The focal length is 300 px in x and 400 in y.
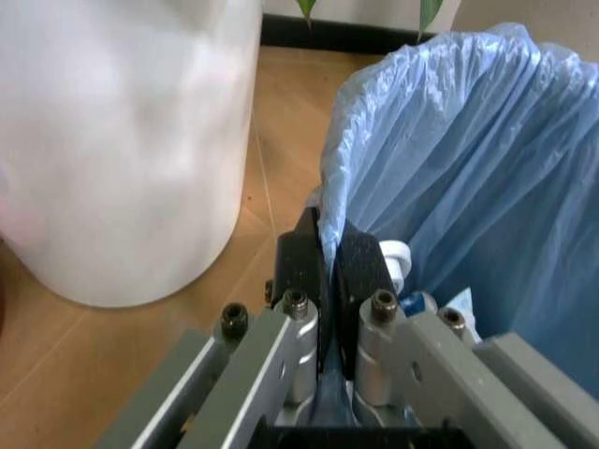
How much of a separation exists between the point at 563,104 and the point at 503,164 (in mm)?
38

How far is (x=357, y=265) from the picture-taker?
3.96 inches

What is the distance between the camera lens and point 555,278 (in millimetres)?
207

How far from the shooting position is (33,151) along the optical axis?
0.24m

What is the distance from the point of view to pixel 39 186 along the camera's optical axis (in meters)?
0.27

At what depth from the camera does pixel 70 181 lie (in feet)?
0.87

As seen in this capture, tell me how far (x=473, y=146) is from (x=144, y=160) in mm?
267

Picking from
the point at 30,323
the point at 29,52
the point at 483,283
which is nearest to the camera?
the point at 29,52

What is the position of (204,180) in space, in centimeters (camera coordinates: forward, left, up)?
(34.6, 10.7, 3.9)

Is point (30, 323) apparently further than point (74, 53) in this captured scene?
Yes

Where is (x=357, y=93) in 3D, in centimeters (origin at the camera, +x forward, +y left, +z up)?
(12.9, -2.6, 4.3)

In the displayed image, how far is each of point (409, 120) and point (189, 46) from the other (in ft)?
0.57

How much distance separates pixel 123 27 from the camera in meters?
0.20

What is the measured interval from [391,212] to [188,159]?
0.20 metres

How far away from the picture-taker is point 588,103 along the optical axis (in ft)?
0.54

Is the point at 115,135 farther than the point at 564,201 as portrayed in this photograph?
Yes

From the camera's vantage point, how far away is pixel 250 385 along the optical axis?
6.6 centimetres

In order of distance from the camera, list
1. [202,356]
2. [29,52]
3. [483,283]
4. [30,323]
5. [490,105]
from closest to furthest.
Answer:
[202,356] → [490,105] → [29,52] → [483,283] → [30,323]

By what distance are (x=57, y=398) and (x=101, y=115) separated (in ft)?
0.95

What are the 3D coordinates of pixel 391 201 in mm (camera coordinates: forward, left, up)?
(208, -65, 12)

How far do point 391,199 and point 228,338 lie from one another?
0.480ft

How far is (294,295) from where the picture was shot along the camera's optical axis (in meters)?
0.09

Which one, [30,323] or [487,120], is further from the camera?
[30,323]
